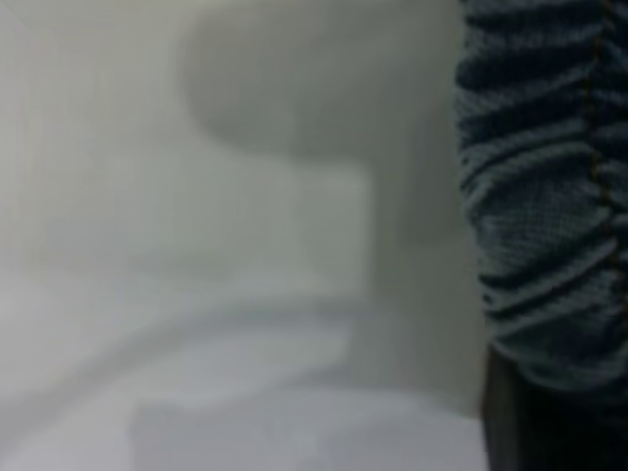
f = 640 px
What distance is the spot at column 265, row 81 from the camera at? 9.8 cm, roughly.
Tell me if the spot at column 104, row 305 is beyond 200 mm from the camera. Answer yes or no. no
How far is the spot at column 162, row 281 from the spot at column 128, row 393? They're about 1.8 cm apart.
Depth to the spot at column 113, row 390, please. Maybe 10.0 cm.
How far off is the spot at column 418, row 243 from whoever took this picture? Estimated at 10.1 cm.
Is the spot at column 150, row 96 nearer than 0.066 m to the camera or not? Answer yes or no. no
